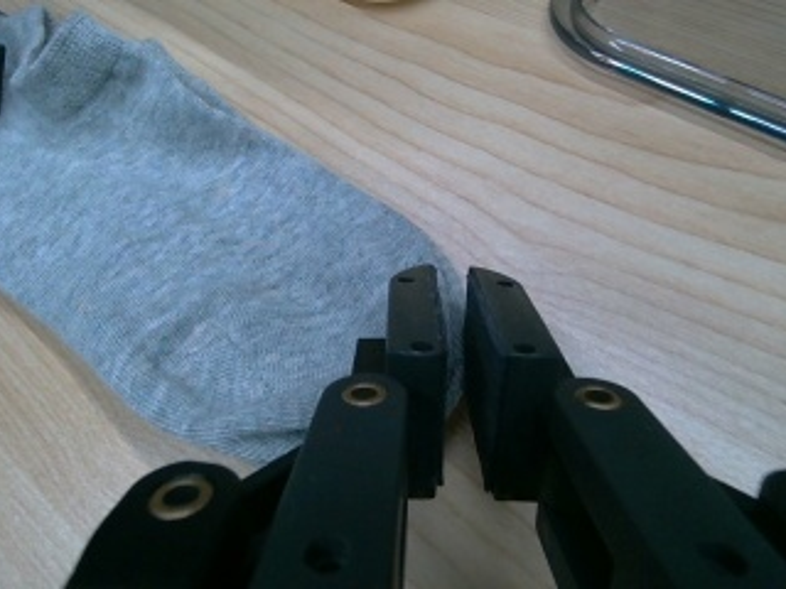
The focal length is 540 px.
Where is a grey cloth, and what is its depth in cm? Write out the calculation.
Position in the image: (175, 239)
Edge pixels: (81, 354), (247, 120)
Apparent size = sqrt((247 - 81)**2 + (354 - 120)**2) = 287 px
Real size ~ 7.4 cm
Distance = focal length * real size / apparent size = 540 * 7.4 / 287 = 13.9 cm
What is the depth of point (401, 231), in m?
0.120
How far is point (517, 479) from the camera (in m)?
0.078
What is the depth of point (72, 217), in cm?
13.7
